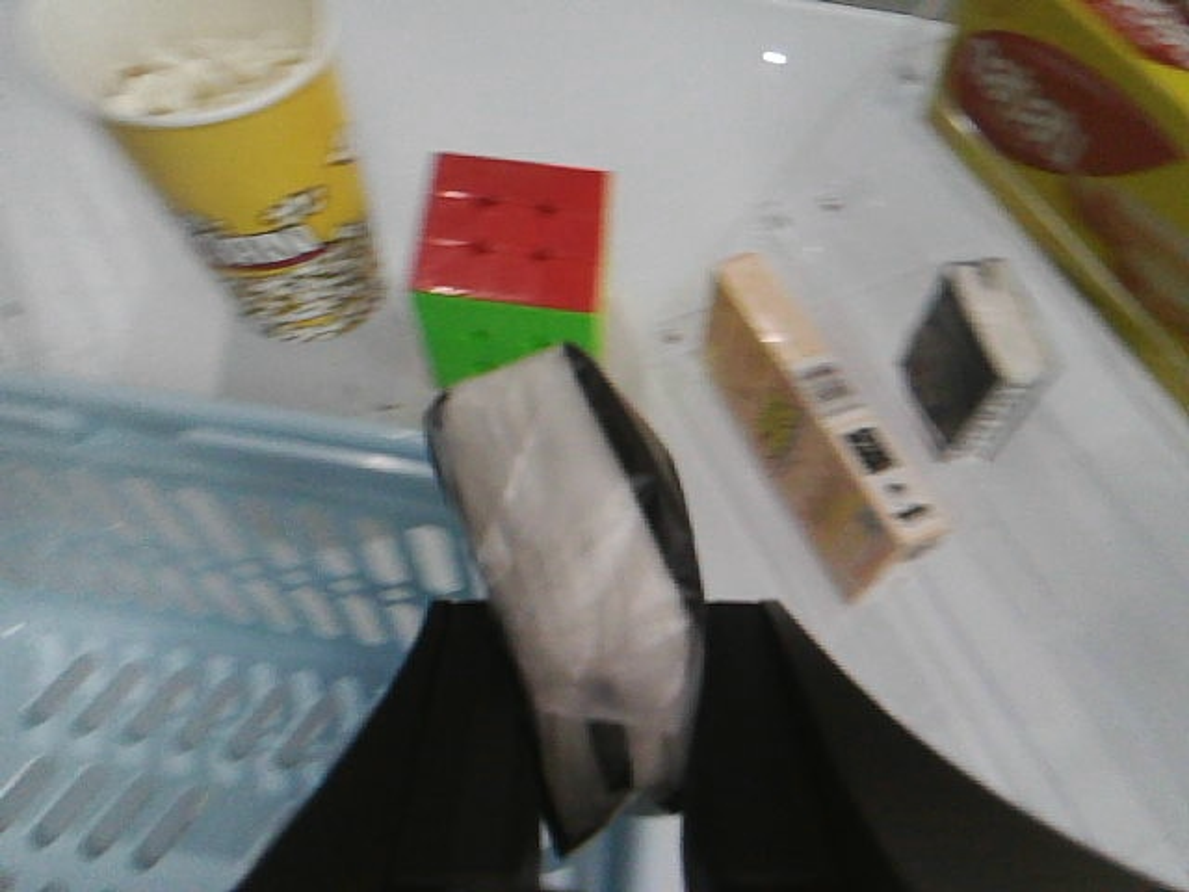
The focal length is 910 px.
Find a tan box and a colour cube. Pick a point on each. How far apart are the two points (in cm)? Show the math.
Tan box: at (827, 448), depth: about 39.7 cm
Colour cube: at (511, 262), depth: about 30.4 cm
Difference across the image: about 14.4 cm
Depth difference = 39.7 - 30.4 = 9.3 cm
Total distance = sqrt(difference across the image^2 + depth difference^2) = sqrt(14.4^2 + 9.3^2) = 17.1 cm
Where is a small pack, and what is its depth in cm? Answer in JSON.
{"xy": [976, 354], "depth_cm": 35.5}
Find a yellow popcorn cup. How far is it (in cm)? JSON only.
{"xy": [231, 168], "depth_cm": 36.8}
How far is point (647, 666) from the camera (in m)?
0.09
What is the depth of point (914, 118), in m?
0.61
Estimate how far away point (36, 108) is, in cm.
58.0
